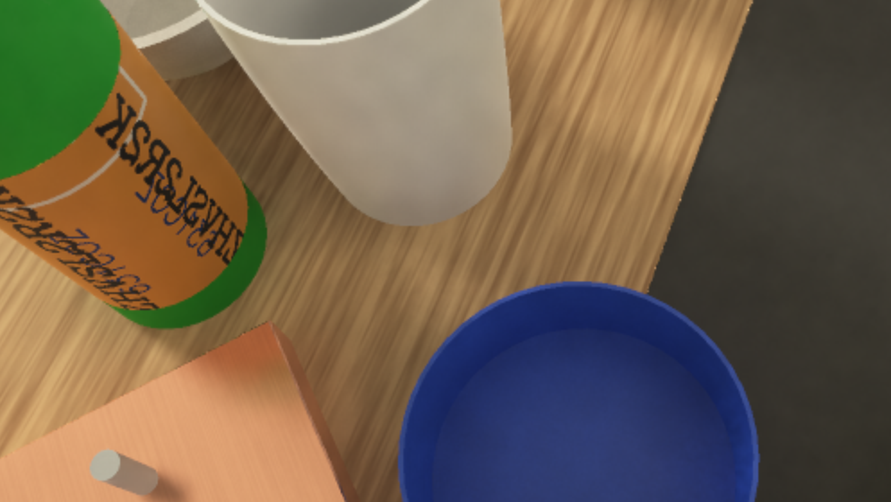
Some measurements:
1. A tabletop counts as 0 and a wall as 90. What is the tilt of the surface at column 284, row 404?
0 degrees
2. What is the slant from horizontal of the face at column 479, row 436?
0 degrees
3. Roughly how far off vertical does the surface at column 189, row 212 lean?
0 degrees
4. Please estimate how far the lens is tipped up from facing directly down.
27 degrees
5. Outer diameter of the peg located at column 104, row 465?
0.7 cm
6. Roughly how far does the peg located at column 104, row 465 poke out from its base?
1.9 cm
